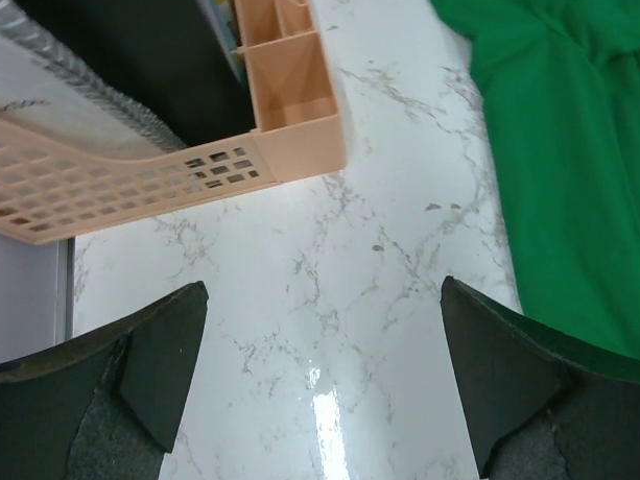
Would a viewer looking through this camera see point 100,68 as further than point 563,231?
No

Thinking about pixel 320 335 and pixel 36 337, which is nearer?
pixel 320 335

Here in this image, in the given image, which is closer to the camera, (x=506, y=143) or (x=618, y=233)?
(x=618, y=233)

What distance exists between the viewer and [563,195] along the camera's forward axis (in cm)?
34.6

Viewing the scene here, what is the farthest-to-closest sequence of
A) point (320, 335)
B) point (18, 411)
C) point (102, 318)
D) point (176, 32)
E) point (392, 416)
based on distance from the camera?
point (102, 318) > point (320, 335) > point (392, 416) > point (176, 32) > point (18, 411)

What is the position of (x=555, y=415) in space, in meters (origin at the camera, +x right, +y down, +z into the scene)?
(0.044, 0.033, 0.074)

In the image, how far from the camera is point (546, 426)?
0.078 meters

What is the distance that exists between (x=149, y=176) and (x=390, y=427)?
280 millimetres

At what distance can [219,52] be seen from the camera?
28.2cm

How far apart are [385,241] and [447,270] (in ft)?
0.192

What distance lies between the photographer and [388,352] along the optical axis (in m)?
0.338

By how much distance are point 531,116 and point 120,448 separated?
1.310 ft

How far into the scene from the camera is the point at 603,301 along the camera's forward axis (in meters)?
0.319

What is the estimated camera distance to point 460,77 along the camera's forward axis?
1.318 ft

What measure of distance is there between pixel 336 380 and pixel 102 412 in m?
0.274

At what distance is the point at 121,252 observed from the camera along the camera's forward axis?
394mm

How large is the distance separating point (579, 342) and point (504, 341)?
0.015 metres

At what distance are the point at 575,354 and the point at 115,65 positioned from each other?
283 mm

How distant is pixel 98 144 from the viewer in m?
0.291

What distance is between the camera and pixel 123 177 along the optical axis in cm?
33.0

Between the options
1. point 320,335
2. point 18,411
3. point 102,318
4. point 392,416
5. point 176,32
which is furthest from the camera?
point 102,318

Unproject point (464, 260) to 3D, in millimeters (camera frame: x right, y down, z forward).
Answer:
(124, 18, 351)

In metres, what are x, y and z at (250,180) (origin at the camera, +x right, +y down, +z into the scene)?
(-0.064, -0.055, 0.376)
